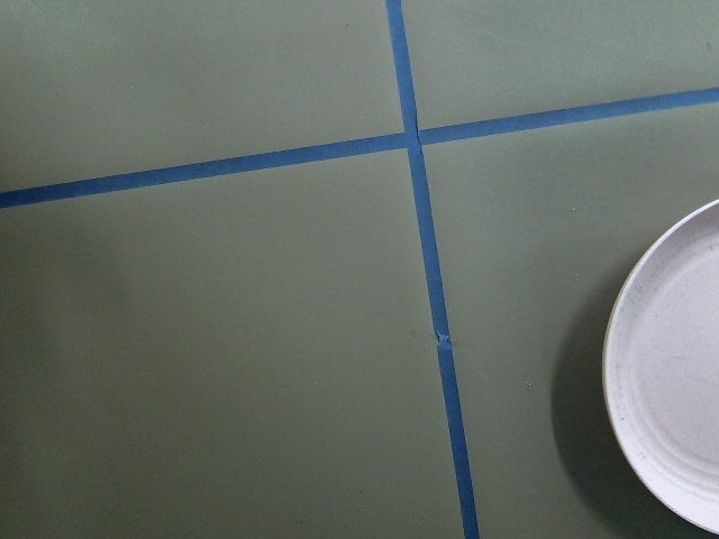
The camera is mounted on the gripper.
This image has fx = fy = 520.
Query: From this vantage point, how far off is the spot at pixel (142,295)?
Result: roughly 34.2 centimetres
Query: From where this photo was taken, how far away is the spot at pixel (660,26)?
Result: roughly 34.6 centimetres
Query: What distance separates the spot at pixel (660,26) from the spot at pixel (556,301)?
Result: roughly 19.6 centimetres
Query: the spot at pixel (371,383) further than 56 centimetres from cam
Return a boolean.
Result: false
